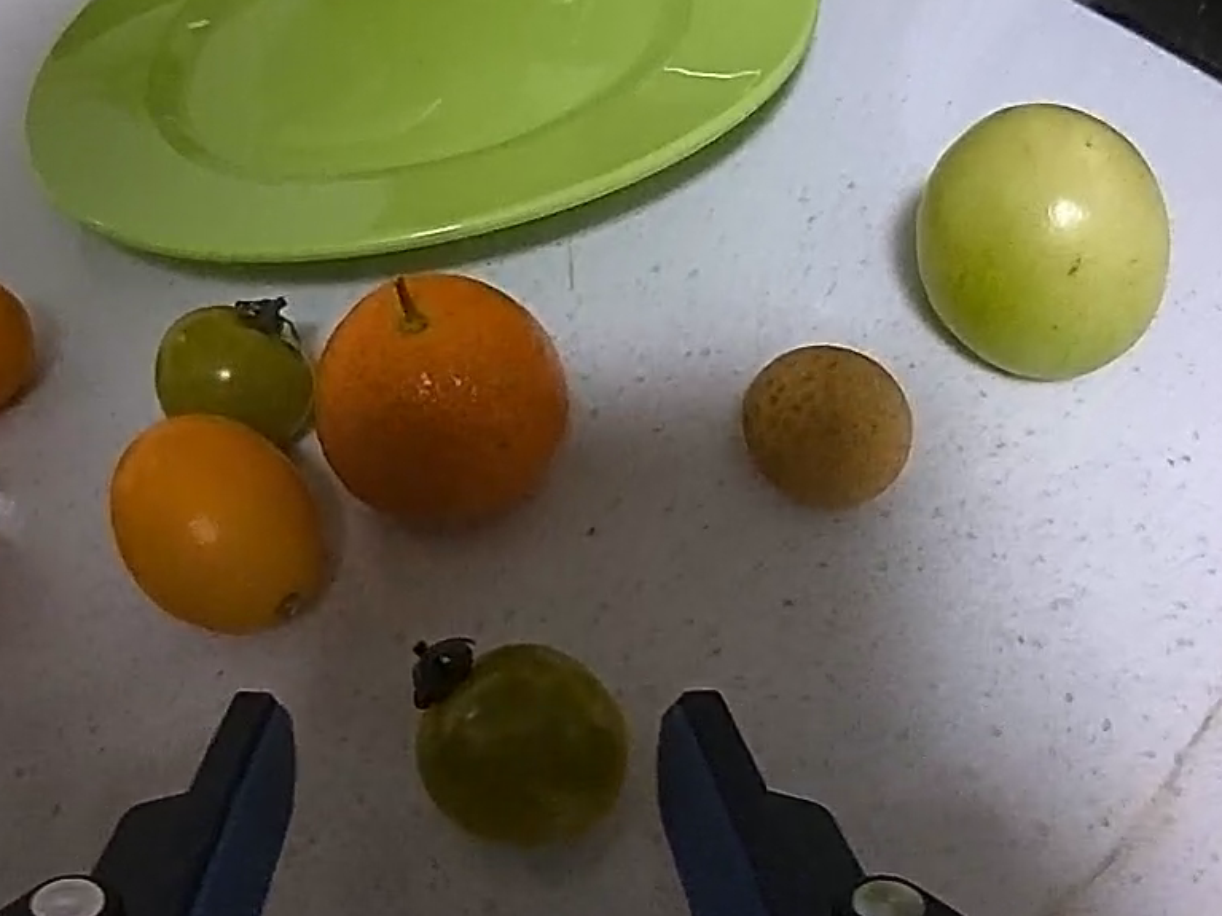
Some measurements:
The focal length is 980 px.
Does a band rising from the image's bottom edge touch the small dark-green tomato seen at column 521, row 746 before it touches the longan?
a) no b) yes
b

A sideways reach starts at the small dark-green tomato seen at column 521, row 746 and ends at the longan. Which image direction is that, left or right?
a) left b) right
b

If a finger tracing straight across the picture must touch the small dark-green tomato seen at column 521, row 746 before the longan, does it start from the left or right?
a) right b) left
b

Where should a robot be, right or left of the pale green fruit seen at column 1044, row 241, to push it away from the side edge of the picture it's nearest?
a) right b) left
a

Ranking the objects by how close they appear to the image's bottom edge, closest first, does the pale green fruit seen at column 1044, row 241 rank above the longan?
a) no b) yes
a

